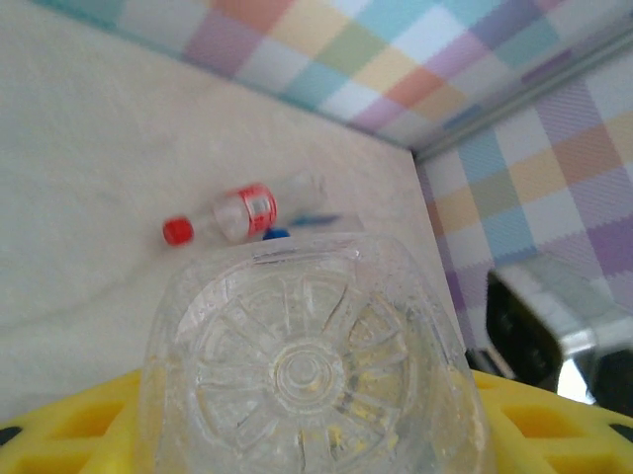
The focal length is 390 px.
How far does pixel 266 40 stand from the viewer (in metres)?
0.554

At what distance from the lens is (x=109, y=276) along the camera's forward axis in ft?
1.230

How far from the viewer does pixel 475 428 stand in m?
0.068

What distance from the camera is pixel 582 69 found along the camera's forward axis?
701 millimetres

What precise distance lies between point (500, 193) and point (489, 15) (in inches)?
14.15

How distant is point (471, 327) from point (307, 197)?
52.7 centimetres

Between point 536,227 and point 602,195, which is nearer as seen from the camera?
point 602,195

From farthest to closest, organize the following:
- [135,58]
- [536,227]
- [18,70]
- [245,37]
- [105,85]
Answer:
[536,227]
[245,37]
[135,58]
[105,85]
[18,70]

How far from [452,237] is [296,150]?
1.493ft

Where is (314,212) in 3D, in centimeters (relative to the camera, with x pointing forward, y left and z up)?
(56.1, -0.5, 3.7)

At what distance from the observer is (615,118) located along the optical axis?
0.677m

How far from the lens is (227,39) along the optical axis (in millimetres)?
540

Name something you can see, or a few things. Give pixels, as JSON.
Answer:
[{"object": "clear bottle", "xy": [309, 370]}]

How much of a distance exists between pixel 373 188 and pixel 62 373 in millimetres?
570

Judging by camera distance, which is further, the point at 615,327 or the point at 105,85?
the point at 105,85

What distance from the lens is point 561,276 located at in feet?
0.425

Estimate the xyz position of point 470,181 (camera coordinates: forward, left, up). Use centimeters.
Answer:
(86.6, -35.7, 12.8)

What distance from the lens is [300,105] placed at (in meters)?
0.705
